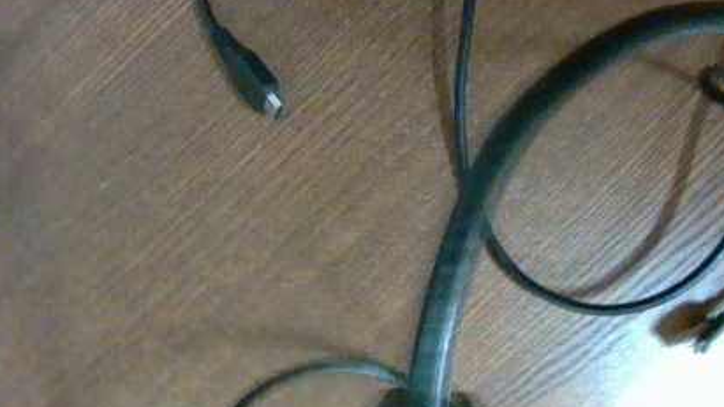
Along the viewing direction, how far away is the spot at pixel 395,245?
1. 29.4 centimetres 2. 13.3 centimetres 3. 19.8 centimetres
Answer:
1
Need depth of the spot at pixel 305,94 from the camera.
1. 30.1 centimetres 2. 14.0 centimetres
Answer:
1
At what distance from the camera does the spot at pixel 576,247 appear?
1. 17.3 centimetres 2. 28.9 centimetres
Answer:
2
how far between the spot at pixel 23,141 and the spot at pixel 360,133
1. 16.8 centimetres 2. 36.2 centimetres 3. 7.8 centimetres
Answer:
1
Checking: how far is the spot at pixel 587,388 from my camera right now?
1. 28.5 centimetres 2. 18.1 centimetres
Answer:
1
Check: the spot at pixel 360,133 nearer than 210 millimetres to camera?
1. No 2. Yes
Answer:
1
